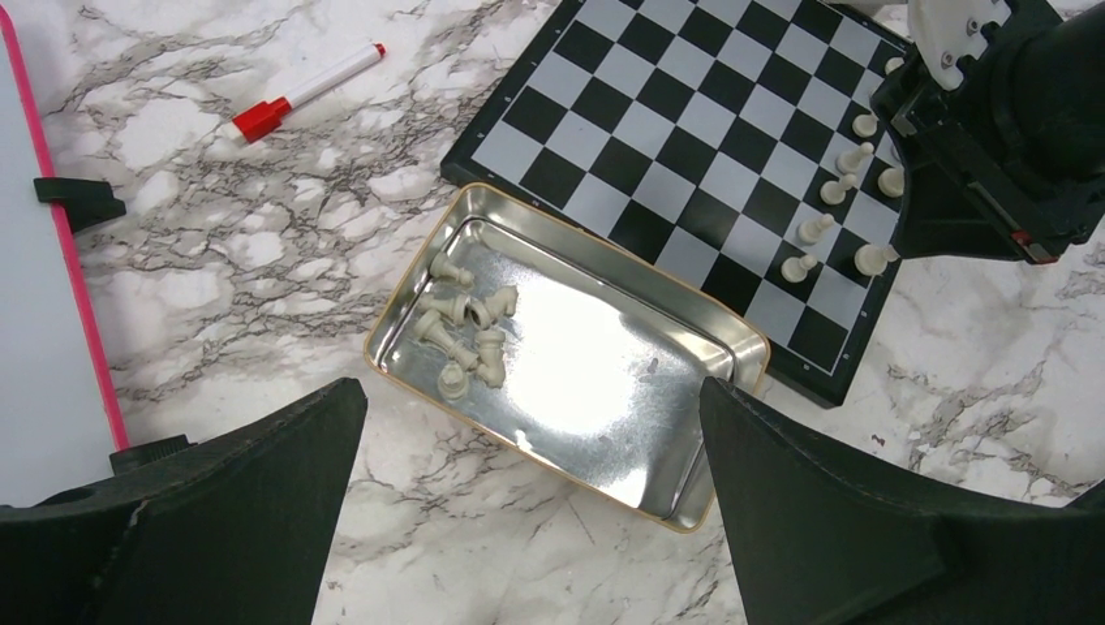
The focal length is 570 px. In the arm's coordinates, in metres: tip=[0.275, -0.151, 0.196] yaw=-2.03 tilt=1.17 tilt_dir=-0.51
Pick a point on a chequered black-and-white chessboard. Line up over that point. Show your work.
Chequered black-and-white chessboard: at (661, 124)
Where the gripper would land: (503, 443)
Gap right in the image ≈ 0.097 m
Gap up in the image ≈ 0.202 m
Image right, in the arm's axes = (cos(yaw), sin(yaw)) = (cos(-2.03), sin(-2.03)) = (-0.443, -0.896)
Image up, in the arm's axes = (-sin(yaw), cos(yaw)) = (0.896, -0.443)
Move = gap right × image right + gap up × image up = 0.097 × (-0.443, -0.896) + 0.202 × (0.896, -0.443) = (0.138, -0.176) m
Target = tip + move = (0.275, -0.151) + (0.138, -0.176) = (0.413, -0.327) m
Length of the move = √(0.138² + (-0.176)²) = 0.224 m
Already lined up (within 0.02 m)? 0.224 ≥ 0.02, so no
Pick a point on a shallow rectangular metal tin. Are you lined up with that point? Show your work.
Shallow rectangular metal tin: at (619, 337)
Where the gripper would land: (503, 443)
Gap right in the image ≈ 0.068 m
Gap up in the image ≈ 0.063 m
Image right, in the arm's axes = (cos(yaw), sin(yaw)) = (cos(-2.03), sin(-2.03)) = (-0.443, -0.896)
Image up, in the arm's axes = (-sin(yaw), cos(yaw)) = (0.896, -0.443)
Move = gap right × image right + gap up × image up = 0.068 × (-0.443, -0.896) + 0.063 × (0.896, -0.443) = (0.026, -0.089) m
Target = tip + move = (0.275, -0.151) + (0.026, -0.089) = (0.301, -0.240) m
Length of the move = √(0.026² + (-0.089)²) = 0.093 m
Lined up (within 0.02 m)? 0.093 ≥ 0.02, so no
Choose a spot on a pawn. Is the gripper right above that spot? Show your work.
Pawn: at (834, 189)
Where the gripper would land: (503, 443)
Gap right in the image ≈ 0.210 m
Gap up in the image ≈ 0.161 m
Image right, in the arm's axes = (cos(yaw), sin(yaw)) = (cos(-2.03), sin(-2.03)) = (-0.443, -0.896)
Image up, in the arm's axes = (-sin(yaw), cos(yaw)) = (0.896, -0.443)
Move = gap right × image right + gap up × image up = 0.210 × (-0.443, -0.896) + 0.161 × (0.896, -0.443) = (0.051, -0.259) m
Target = tip + move = (0.275, -0.151) + (0.051, -0.259) = (0.326, -0.410) m
Length of the move = √(0.051² + (-0.259)²) = 0.264 m
Lined up (within 0.02 m)? 0.264 ≥ 0.02, so no
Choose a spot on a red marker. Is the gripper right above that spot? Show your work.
Red marker: at (258, 120)
Where the gripper would land: (503, 443)
Gap right in the image ≈ -0.150 m
Gap up in the image ≈ 0.187 m
Image right, in the arm's axes = (cos(yaw), sin(yaw)) = (cos(-2.03), sin(-2.03)) = (-0.443, -0.896)
Image up, in the arm's axes = (-sin(yaw), cos(yaw)) = (0.896, -0.443)
Move = gap right × image right + gap up × image up = -0.150 × (-0.443, -0.896) + 0.187 × (0.896, -0.443) = (0.234, 0.052) m
Target = tip + move = (0.275, -0.151) + (0.234, 0.052) = (0.509, -0.099) m
Length of the move = √(0.234² + 0.052²) = 0.240 m
Lined up (within 0.02 m)? 0.240 ≥ 0.02, so no
